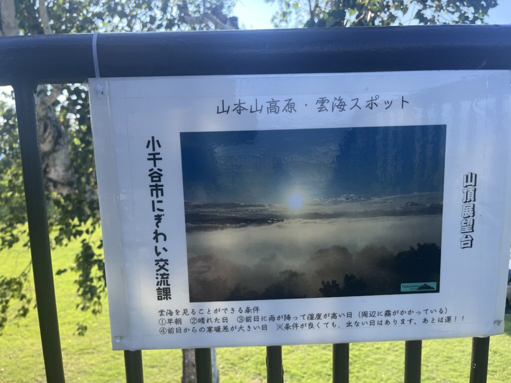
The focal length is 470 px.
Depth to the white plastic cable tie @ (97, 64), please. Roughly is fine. 19in
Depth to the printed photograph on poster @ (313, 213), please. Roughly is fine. 20in
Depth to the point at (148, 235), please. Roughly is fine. 20in
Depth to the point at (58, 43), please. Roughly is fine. 19in
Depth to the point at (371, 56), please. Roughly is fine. 19in
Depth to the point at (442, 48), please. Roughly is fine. 19in
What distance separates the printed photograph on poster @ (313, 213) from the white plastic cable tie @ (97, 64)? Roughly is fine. 11in
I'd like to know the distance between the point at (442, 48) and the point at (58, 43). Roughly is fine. 15in
